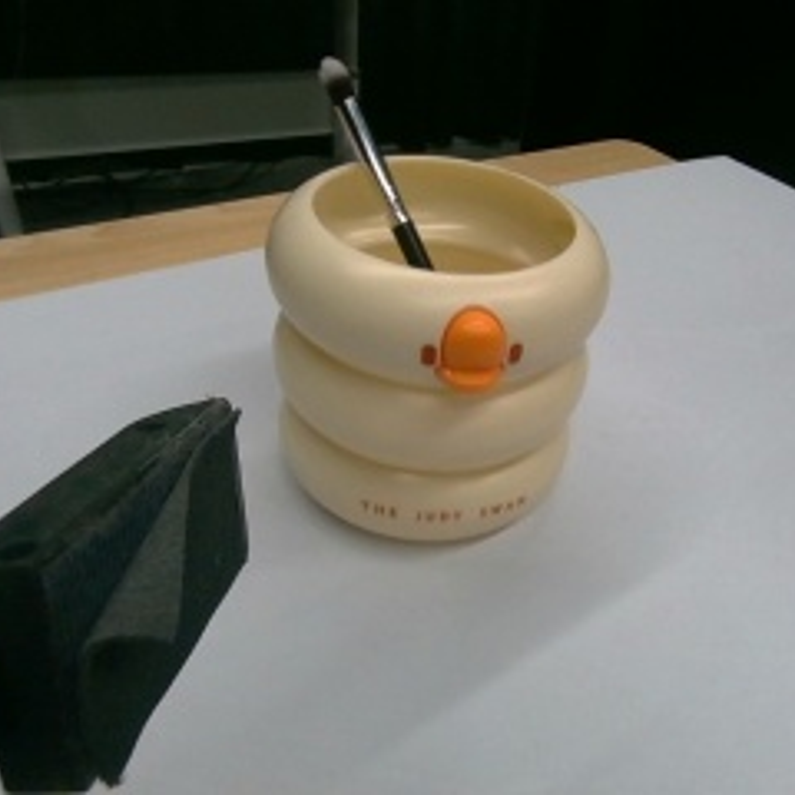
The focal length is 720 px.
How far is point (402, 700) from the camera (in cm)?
19.7
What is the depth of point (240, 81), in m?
1.57
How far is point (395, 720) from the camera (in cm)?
19.2
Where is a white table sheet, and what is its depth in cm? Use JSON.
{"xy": [680, 640], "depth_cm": 22.4}
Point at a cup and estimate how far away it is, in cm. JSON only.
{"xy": [432, 359], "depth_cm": 18.4}
